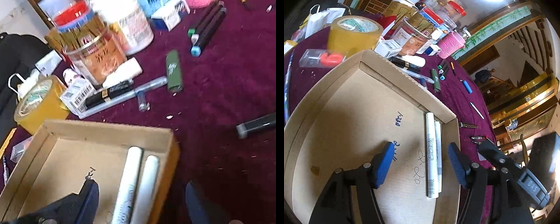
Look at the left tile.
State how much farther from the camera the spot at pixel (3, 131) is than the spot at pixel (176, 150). Approx. 32 inches.
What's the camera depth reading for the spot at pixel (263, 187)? Approx. 6 inches.
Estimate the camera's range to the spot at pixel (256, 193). Approx. 6 inches.
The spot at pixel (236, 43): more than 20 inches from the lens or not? No.
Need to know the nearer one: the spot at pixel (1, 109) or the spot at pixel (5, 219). The spot at pixel (5, 219).
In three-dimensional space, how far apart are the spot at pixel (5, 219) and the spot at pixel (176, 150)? Approx. 10 inches.
